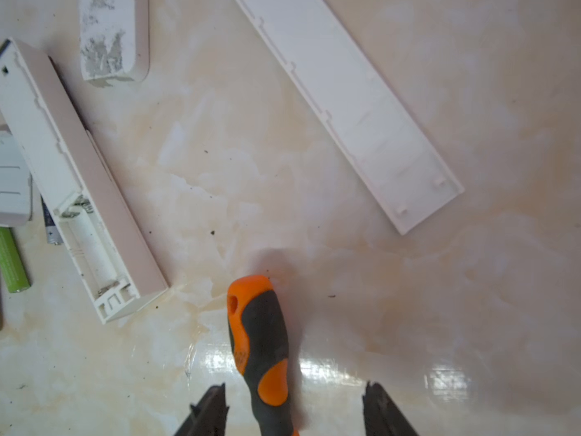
- Which is the closer one to the gripper tips, the screwdriver at (x=262, y=359) or the long white cover strip at (x=348, y=107)?
= screwdriver
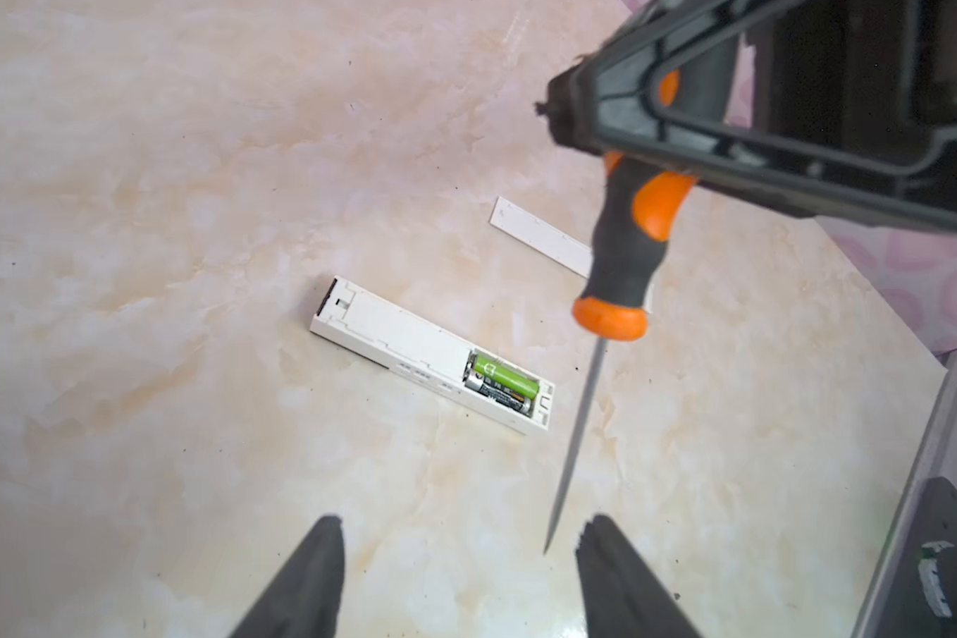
- Which is the closer one to the gripper tips, the screwdriver or the opened remote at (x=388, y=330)?
= screwdriver
